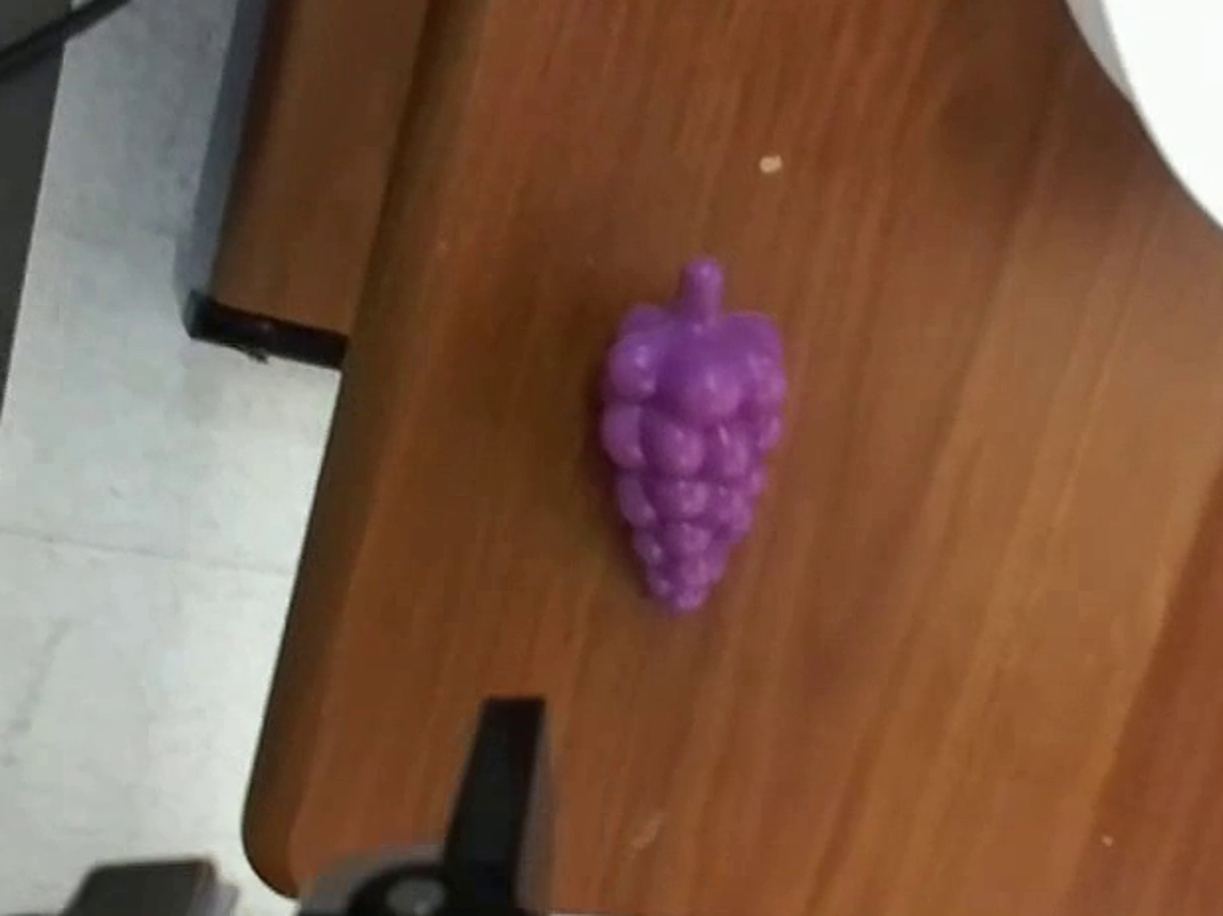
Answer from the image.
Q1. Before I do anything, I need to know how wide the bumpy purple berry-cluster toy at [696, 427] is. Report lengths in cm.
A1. That'd be about 4.0 centimetres.

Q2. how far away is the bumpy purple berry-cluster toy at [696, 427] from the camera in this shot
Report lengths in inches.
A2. Roughly 12.2 inches.

